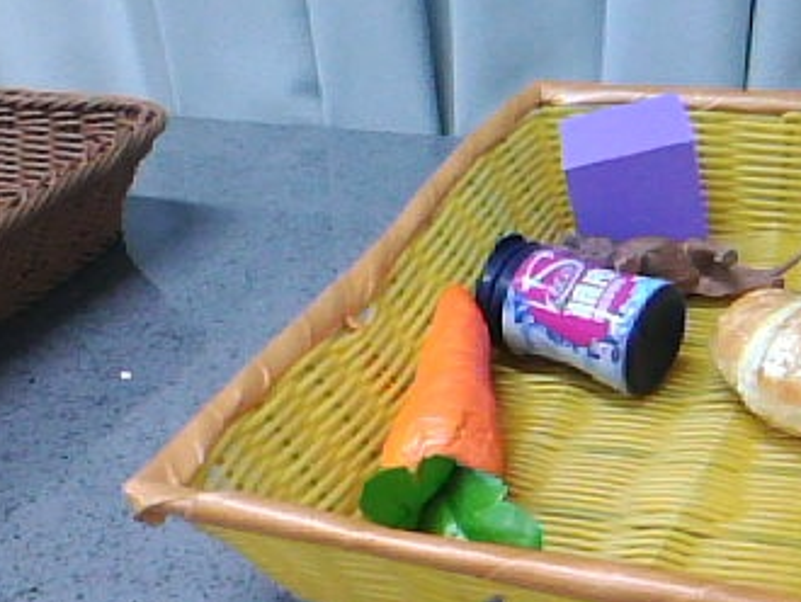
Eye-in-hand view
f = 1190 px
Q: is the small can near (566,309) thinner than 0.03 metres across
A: nope
